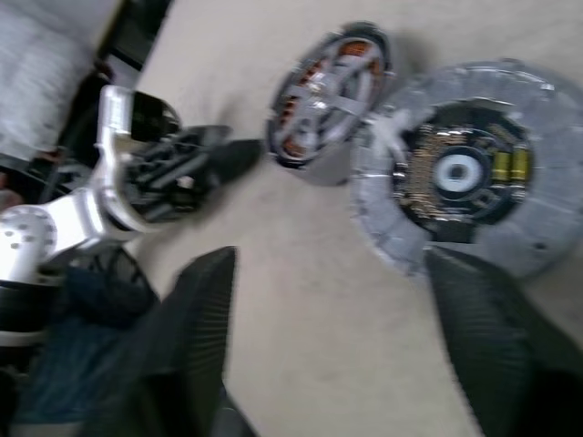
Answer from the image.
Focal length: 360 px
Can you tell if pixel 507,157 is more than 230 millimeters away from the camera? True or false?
false
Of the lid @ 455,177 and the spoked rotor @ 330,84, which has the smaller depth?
lid
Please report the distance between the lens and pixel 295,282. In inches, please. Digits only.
8.1
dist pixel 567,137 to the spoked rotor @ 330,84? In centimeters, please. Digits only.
11.8
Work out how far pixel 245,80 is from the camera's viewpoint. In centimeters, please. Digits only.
32.7
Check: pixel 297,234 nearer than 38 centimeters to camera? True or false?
true
